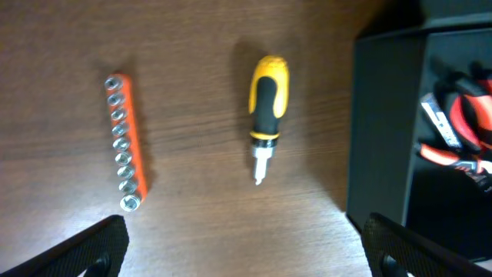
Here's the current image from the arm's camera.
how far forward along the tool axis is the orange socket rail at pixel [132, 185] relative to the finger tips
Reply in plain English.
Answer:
Something like 11.1 cm.
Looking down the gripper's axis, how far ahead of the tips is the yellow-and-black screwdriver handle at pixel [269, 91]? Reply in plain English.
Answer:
It's 12.2 cm.
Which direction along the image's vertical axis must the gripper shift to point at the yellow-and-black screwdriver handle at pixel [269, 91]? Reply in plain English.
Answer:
Up, in the camera frame.
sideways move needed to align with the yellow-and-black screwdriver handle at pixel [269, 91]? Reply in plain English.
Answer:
Roughly 1.8 cm right.
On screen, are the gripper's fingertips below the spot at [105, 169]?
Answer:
Yes.
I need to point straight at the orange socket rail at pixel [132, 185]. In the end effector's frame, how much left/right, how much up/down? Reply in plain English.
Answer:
You'd move 10.2 cm left and 6.4 cm down.
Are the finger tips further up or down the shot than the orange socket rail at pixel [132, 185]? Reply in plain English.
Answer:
In the shot, the finger tips appear further down.
